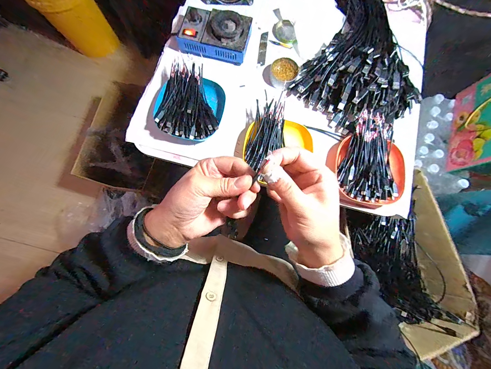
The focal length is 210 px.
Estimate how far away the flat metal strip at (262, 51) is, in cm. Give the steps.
Endpoints: (264, 32), (260, 66)
Physical span ~ 8.1 cm
Span in the image = sqrt((264 - 260)**2 + (66 - 32)**2) = 34 px
Distance = focal length * physical span / span in the image = 210 * 8.1 / 34 = 50.0 cm
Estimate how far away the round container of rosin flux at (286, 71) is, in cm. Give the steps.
Endpoints: (282, 57), (282, 88)
Physical span ~ 6.9 cm
Span in the image = 88 - 57 = 31 px
Distance = focal length * physical span / span in the image = 210 * 6.9 / 31 = 46.7 cm
